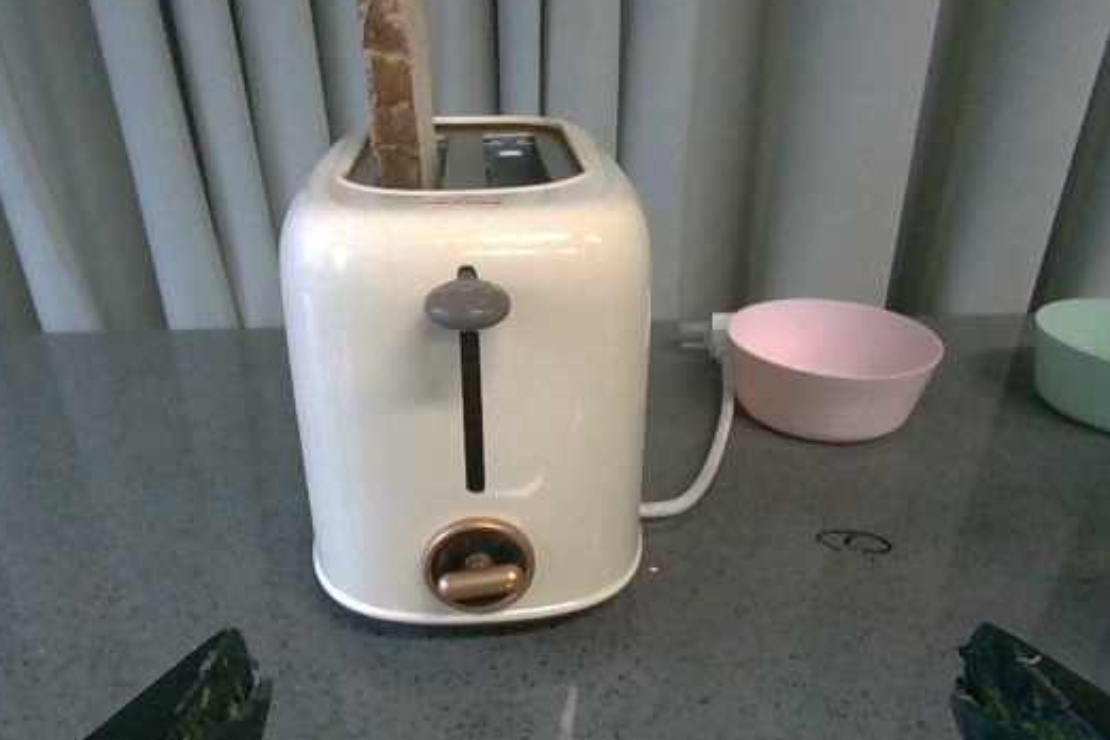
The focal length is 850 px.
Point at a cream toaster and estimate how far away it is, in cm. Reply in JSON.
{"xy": [466, 315], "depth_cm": 22.9}
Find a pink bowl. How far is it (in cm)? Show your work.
Location: (802, 375)
Opposite edges: (732, 371), (932, 371)
Size in the image = 932 - 732 = 200 px
Physical size ≈ 10.1 cm
Distance from the camera = focal length · physical size / size in the image = 850 · 10.1 / 200 = 42.9 cm
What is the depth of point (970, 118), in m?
0.579
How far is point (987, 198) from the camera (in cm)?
59.5
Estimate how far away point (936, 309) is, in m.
0.648
